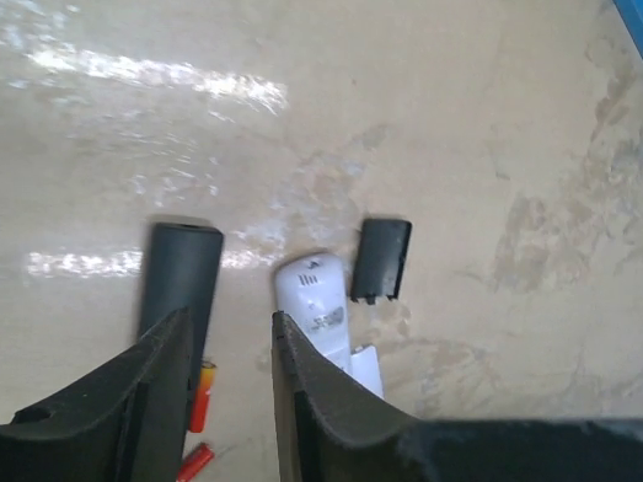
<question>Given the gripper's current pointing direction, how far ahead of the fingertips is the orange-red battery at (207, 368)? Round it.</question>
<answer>~5 centimeters.</answer>
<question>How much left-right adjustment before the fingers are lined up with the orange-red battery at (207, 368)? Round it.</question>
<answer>2 centimeters to the left.</answer>
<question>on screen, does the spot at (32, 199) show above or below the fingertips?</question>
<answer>Above.</answer>
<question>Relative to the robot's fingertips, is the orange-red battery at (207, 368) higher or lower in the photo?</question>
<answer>Lower.</answer>
